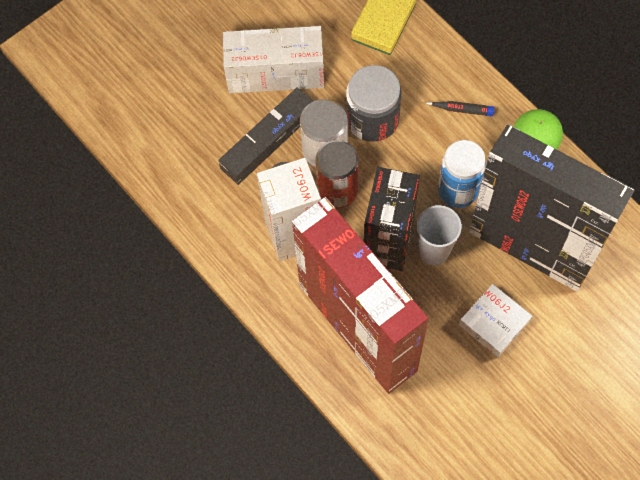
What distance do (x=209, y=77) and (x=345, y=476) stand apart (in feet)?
3.510

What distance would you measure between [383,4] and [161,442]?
3.920 ft

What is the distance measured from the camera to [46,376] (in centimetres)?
279.4

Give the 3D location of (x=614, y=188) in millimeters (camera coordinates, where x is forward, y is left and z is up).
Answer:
(1618, -395, 69)

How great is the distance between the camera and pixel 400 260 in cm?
185.5

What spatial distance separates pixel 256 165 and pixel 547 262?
0.490m

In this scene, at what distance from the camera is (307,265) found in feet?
5.705

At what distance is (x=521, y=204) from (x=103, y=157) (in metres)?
0.698

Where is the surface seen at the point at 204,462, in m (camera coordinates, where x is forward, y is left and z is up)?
(2.715, 0.260, -0.500)

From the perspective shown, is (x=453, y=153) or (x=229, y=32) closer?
(x=453, y=153)

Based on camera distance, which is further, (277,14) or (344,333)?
(277,14)

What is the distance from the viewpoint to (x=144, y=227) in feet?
9.587

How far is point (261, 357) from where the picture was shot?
2.799 meters

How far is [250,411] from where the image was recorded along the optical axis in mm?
2754

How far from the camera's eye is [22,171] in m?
2.983

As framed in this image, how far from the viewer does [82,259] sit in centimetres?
289.6

